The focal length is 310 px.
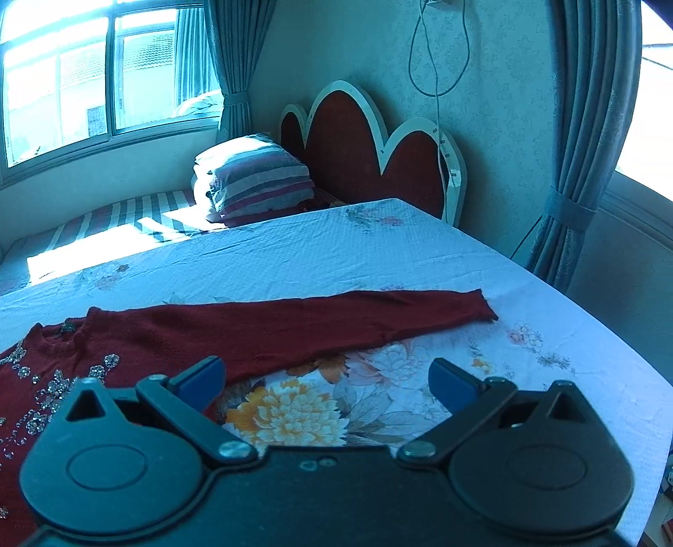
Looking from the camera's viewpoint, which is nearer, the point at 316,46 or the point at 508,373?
the point at 508,373

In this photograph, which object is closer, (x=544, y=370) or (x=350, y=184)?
(x=544, y=370)

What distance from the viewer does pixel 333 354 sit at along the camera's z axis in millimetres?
367

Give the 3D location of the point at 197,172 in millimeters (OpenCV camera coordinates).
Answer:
(-708, -614, 1499)

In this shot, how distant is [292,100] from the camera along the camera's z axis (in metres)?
1.780

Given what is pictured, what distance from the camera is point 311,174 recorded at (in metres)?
1.696

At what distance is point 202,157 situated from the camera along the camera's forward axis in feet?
5.051

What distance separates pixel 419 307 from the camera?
441 mm

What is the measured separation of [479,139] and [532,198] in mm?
267

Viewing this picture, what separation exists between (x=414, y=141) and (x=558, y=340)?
0.878 meters

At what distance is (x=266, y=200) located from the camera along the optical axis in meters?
1.359

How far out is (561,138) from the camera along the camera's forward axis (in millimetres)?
525

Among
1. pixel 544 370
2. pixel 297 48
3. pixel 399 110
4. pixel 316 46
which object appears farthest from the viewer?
pixel 297 48

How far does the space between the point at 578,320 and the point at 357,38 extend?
1.487 m

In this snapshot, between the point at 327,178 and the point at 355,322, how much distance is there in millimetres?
1309

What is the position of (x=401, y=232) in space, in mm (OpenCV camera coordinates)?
(158, -120, 673)

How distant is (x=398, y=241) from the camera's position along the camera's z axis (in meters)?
0.635

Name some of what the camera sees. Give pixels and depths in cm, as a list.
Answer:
- red scalloped headboard (361, 147): 127.9 cm
- floral bedsheet (336, 261): 55.8 cm
- dark red knit sweater (139, 341): 35.3 cm
- striped pillow (256, 181): 130.3 cm
